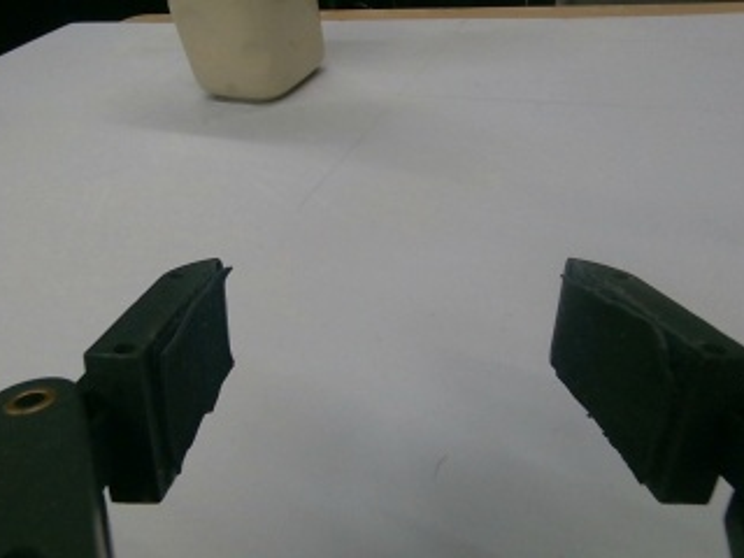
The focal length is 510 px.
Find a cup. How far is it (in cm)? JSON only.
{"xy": [245, 52], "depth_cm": 32.6}
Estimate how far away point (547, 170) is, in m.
0.243
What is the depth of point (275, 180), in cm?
27.5
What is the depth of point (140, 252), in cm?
24.4
